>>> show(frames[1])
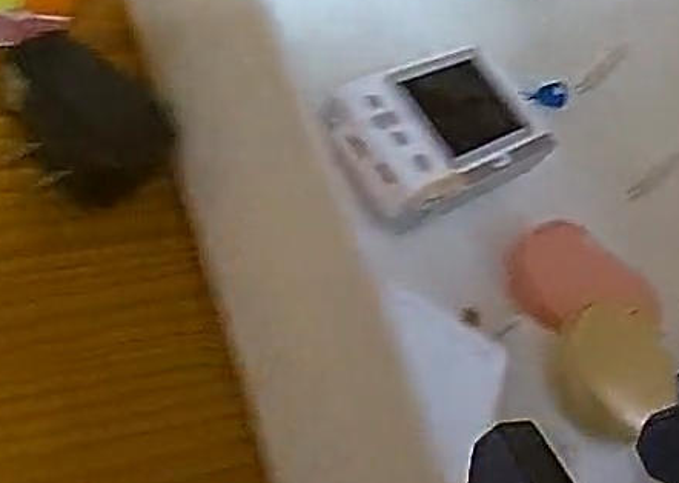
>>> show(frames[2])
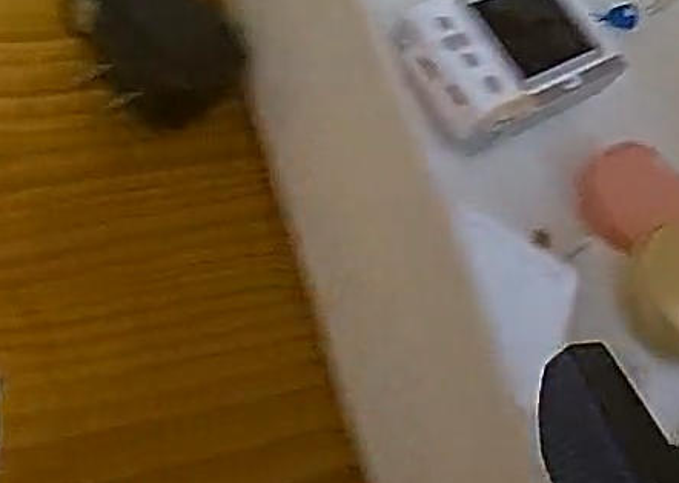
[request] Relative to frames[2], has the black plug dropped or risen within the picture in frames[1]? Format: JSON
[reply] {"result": "dropped"}
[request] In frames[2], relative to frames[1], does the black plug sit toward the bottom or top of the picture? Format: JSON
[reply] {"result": "top"}
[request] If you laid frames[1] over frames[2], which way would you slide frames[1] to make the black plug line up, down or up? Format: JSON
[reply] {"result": "up"}
